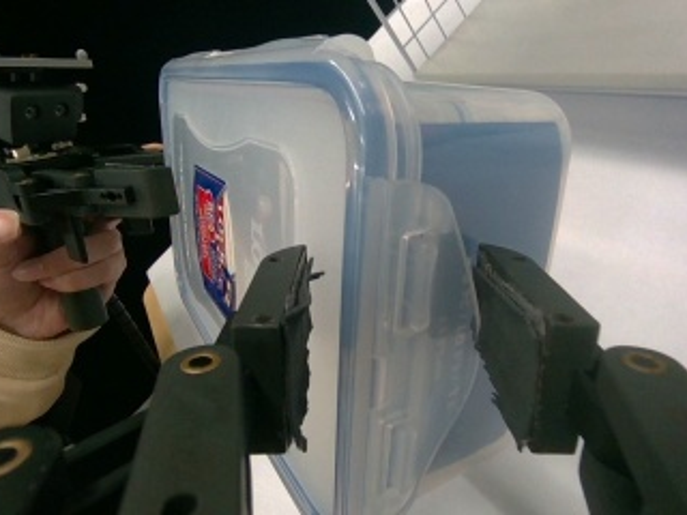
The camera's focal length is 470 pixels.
**Question:** Estimate depth: the spot at <417, 168>. I need it in m.
**Answer:** 0.085 metres

**Question:** What depth would a depth sensor at the camera report for the spot at <647, 288> in m?
**Answer:** 0.184 metres

**Question:** the spot at <211, 162> vs the spot at <46, 297>, which is further away
**Answer:** the spot at <46, 297>

